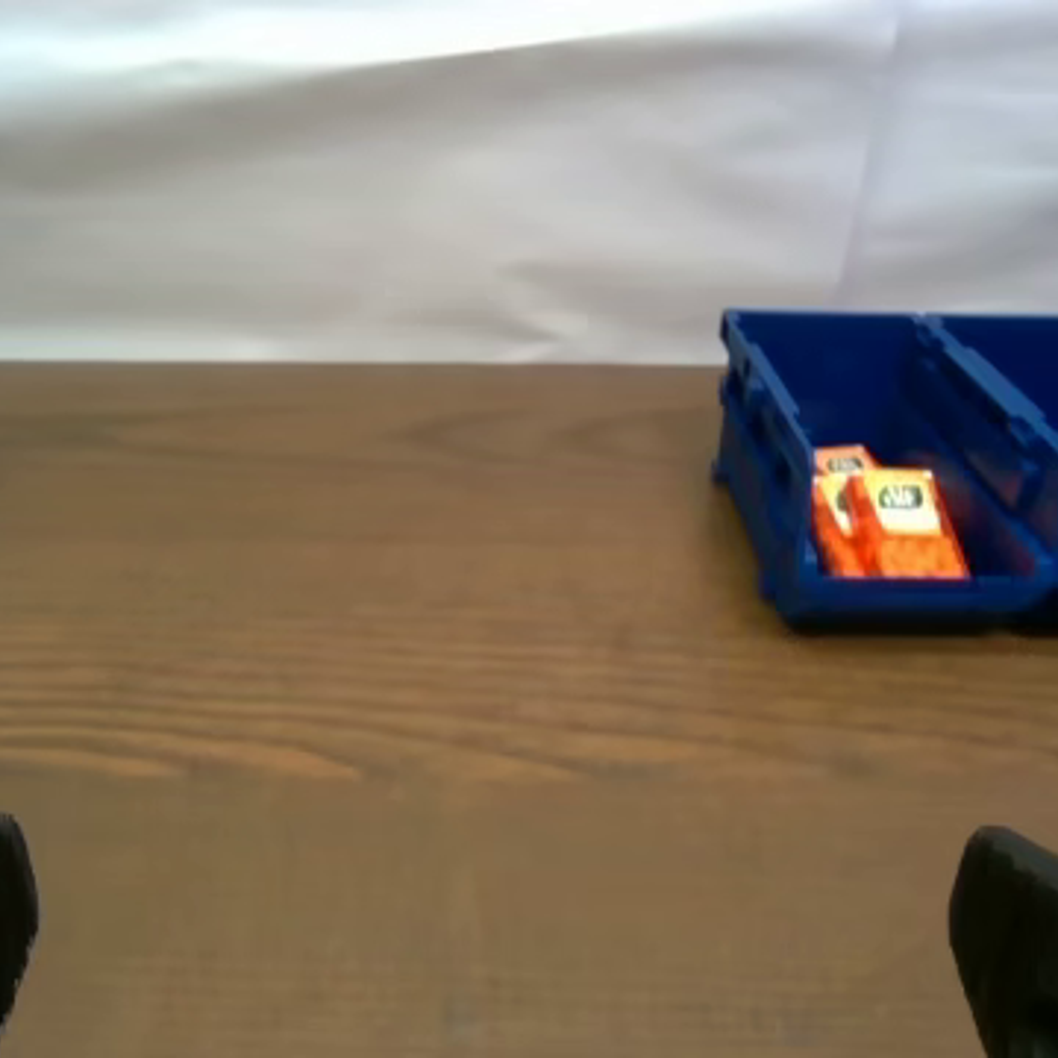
Say someone nudges the orange box at 900,524 straight away from the middle of the picture. Would it slide left or right? Answer: Right
Suppose the orange box at 900,524 gets nudged to the left in the picture; would it end up more centred? Answer: Yes
